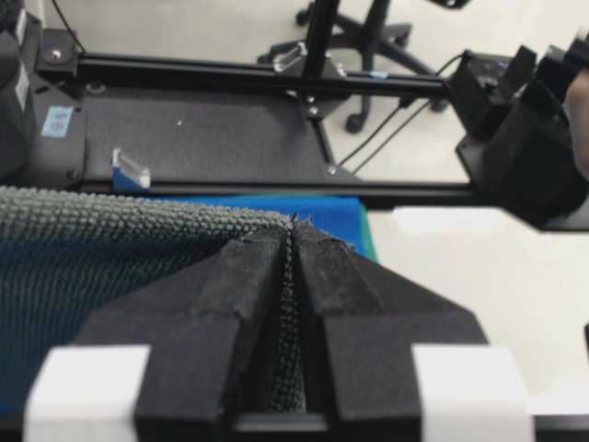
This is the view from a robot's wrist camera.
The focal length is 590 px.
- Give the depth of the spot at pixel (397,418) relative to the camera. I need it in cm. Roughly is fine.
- around 6 cm
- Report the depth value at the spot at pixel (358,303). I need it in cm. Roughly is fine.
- around 9 cm
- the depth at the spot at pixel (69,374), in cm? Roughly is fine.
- around 7 cm
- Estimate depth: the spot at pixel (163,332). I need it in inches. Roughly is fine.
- around 3 in
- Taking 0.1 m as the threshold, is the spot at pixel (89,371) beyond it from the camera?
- no
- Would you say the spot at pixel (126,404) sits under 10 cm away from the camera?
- yes
